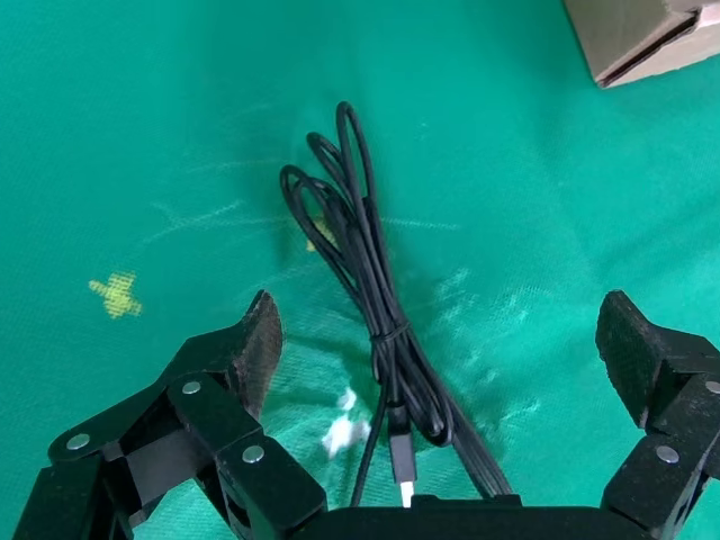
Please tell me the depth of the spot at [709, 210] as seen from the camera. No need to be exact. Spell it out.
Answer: One hundred ninety-six millimetres.
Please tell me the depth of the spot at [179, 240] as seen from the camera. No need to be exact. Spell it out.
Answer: One hundred seventy-eight millimetres.
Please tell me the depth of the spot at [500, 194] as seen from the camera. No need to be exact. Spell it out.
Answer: One hundred eighty-four millimetres.
